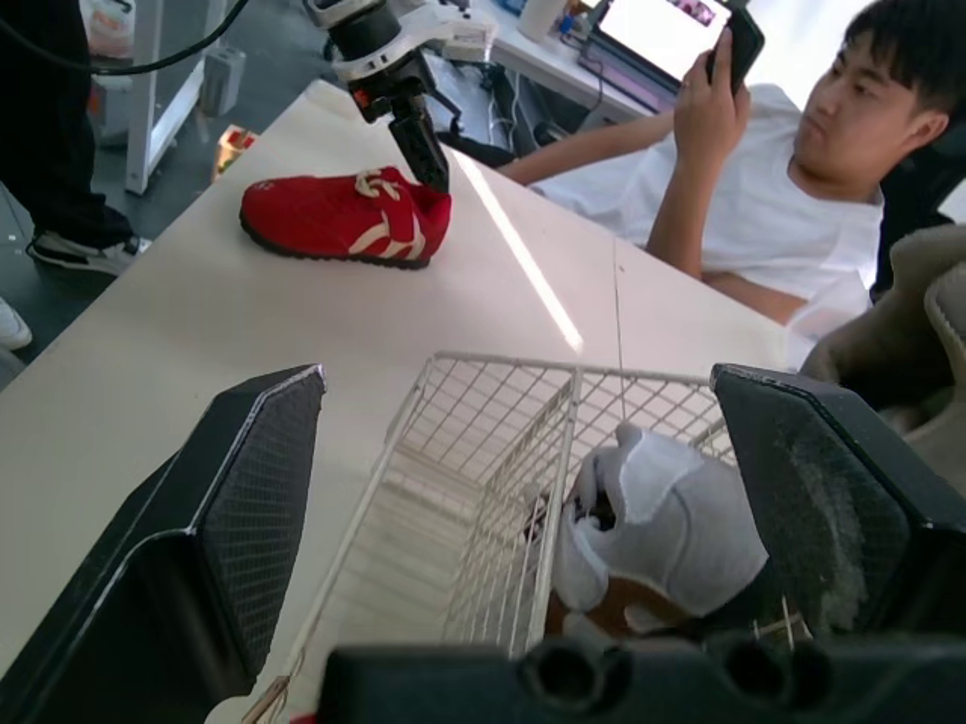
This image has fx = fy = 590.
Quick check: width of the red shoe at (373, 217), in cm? 6.6
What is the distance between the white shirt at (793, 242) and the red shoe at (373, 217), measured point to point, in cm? 68.6
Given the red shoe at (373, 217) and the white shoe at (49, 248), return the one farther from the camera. white shoe
